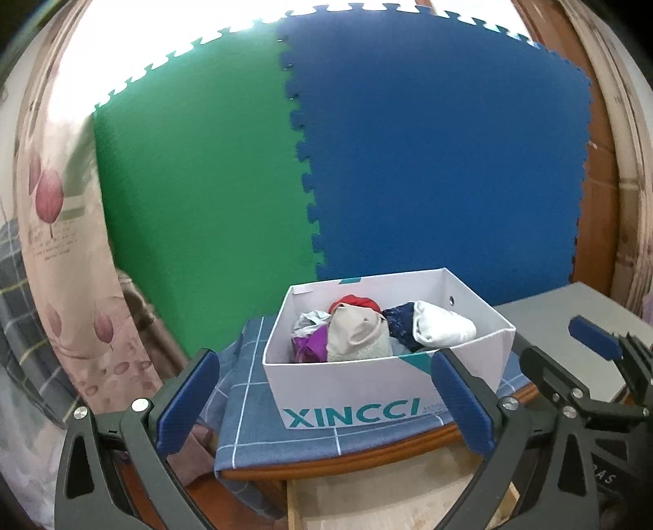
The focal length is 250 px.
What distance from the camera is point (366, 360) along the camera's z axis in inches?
9.03

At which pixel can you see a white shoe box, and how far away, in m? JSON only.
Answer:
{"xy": [379, 387], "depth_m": 0.241}

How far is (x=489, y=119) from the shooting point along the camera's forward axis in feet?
1.439

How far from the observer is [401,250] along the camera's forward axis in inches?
23.16

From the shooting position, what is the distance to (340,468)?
22.9 cm

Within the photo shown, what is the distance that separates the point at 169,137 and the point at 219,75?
0.188 meters

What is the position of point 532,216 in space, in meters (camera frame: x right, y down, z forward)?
(0.613, -0.180, 0.539)

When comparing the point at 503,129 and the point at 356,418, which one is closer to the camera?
the point at 356,418

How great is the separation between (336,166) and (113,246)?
67.8 cm

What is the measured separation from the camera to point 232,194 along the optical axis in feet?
1.751

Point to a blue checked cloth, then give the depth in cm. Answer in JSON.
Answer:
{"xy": [261, 412], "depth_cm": 30.5}

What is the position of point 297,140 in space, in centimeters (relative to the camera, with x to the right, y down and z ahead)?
(-5.9, -29.4, 48.4)

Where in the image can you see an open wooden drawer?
(367, 497)

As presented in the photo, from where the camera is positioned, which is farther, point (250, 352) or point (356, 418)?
point (250, 352)

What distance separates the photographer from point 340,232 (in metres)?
0.582

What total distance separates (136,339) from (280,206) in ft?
1.618

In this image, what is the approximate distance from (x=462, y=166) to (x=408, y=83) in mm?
235

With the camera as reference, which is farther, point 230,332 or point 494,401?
point 230,332

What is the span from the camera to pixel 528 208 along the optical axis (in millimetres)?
531

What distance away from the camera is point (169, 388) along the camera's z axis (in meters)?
0.074
